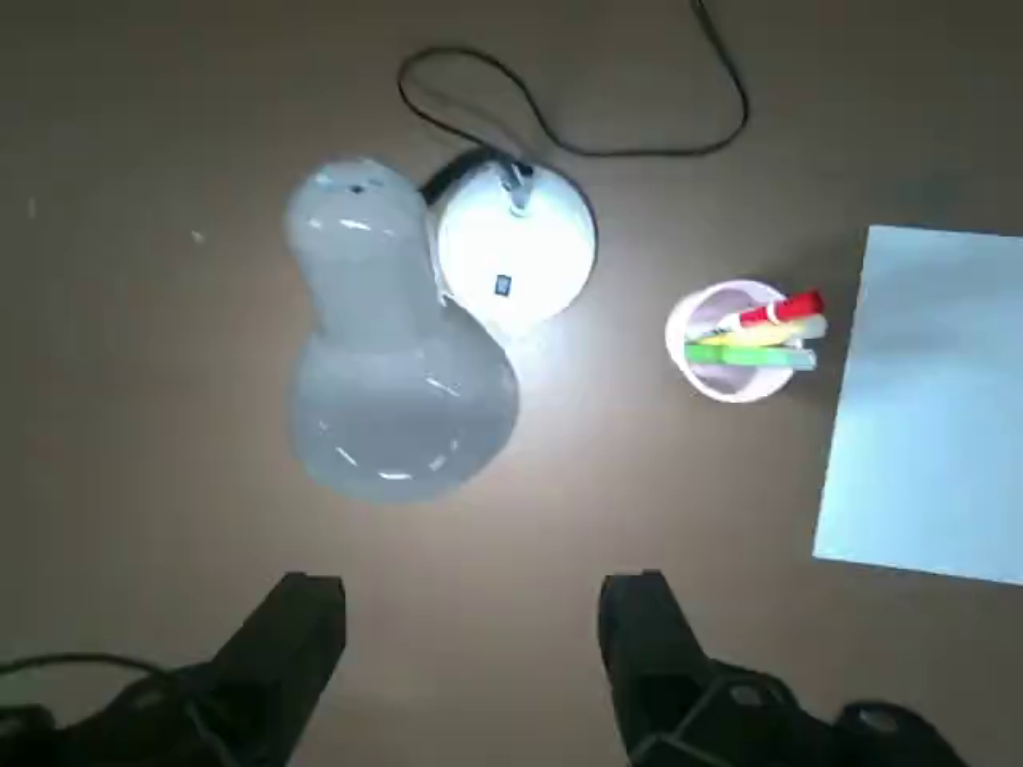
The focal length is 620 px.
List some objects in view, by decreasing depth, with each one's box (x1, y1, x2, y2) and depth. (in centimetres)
light blue paper: [814, 227, 1023, 585]; 53.8 cm
white desk lamp: [438, 163, 596, 337]; 52.8 cm
green marker: [684, 344, 817, 371]; 50.8 cm
white cup: [665, 280, 793, 403]; 49.5 cm
yellow marker: [697, 315, 826, 347]; 41.8 cm
red marker: [708, 291, 825, 336]; 41.5 cm

